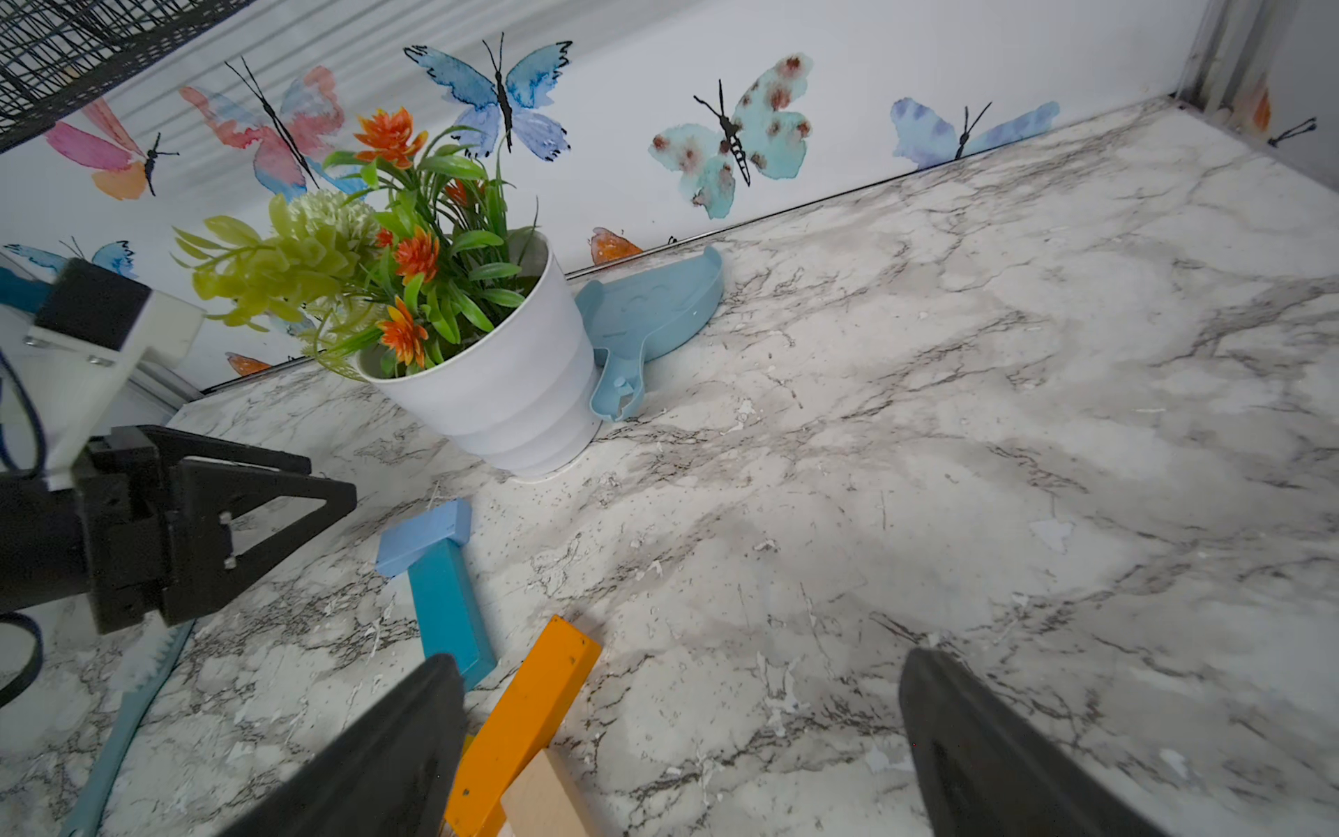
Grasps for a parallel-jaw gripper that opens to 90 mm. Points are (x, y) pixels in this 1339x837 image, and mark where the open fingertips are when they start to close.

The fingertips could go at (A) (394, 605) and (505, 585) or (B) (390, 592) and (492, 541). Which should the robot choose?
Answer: A

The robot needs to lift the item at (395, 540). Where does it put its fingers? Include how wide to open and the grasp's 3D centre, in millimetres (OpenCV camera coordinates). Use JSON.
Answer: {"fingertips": [[400, 592], [497, 581]], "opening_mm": 74, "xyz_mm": [-142, 101, 296]}

